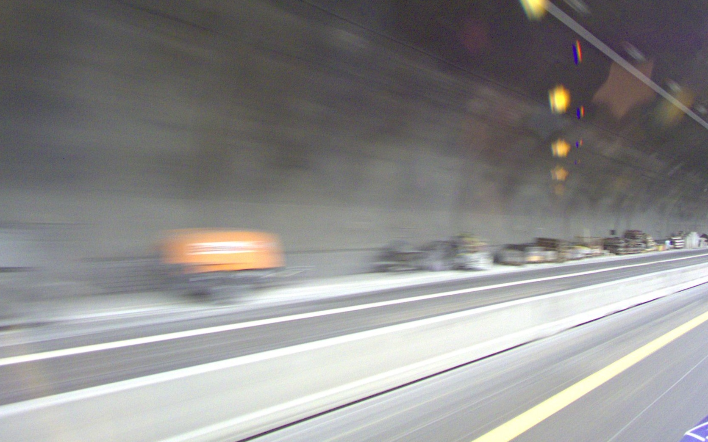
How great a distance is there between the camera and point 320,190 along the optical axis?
12.3 metres

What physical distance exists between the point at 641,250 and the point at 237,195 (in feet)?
84.6

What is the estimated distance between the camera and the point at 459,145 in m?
15.2

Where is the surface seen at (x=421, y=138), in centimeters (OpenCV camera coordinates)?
(224, -264, 1391)

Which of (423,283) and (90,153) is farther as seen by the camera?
(423,283)

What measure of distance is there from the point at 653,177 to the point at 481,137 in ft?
66.0

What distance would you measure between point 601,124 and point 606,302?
14936 mm

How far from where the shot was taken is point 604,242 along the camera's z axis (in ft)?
81.8

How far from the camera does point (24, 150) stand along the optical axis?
26.1 feet

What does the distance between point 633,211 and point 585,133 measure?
536 inches

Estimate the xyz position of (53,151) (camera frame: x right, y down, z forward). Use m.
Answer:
(-5.80, -1.29, 8.23)

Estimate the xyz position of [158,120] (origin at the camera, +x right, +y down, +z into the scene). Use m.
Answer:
(-4.22, -2.09, 9.16)

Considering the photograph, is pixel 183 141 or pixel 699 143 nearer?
pixel 183 141

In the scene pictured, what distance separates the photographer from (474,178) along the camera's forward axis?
16694 mm

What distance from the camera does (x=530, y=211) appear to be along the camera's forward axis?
20.1 m

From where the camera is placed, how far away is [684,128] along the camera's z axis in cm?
2353

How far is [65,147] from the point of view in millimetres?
8329

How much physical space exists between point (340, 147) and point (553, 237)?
12.0 meters

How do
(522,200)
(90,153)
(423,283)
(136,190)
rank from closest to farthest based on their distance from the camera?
(90,153) → (136,190) → (423,283) → (522,200)

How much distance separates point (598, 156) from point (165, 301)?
21.7 meters

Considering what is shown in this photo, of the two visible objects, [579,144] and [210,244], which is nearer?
[210,244]

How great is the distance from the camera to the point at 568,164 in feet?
66.9

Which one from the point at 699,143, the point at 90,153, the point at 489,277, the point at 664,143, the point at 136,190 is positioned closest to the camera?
the point at 90,153
